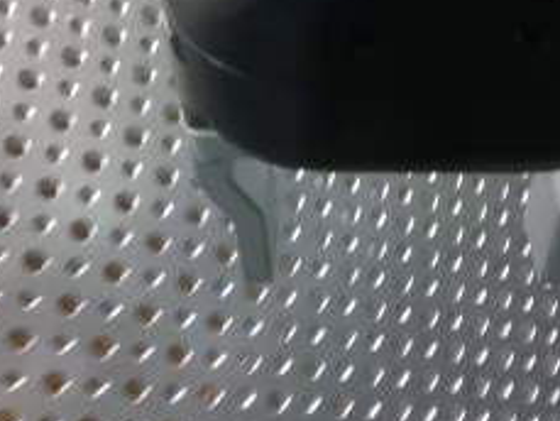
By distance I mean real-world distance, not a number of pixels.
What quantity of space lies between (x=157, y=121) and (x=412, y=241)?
127mm

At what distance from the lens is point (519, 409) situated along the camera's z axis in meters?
0.34

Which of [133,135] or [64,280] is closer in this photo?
[64,280]

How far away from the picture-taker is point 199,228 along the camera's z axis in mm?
311

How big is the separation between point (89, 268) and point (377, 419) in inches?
5.29

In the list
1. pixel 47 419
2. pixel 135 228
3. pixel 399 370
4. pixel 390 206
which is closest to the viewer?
pixel 47 419

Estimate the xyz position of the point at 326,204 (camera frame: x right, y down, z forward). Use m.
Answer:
(0.021, -0.003, 0.337)

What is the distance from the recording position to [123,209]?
304 mm

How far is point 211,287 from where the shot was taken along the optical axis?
0.31 metres

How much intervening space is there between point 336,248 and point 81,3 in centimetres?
15.1

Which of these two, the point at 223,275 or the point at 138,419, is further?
the point at 223,275

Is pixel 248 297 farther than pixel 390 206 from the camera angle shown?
No

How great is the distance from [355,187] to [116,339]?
127 mm

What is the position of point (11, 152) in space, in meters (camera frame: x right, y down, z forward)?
(-0.102, -0.022, 0.298)

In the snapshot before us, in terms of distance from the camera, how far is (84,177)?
0.989 feet

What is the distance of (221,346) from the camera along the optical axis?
301mm

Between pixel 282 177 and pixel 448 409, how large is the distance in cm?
12.8

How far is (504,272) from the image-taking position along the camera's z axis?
14.16 inches

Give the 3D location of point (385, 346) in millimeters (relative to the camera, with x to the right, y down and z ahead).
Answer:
(46, 60, 325)

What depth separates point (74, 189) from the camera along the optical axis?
299 millimetres

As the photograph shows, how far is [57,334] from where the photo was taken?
282mm

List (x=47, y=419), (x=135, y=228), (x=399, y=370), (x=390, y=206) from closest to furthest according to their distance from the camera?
(x=47, y=419), (x=135, y=228), (x=399, y=370), (x=390, y=206)

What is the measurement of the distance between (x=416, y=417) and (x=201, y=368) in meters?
0.10
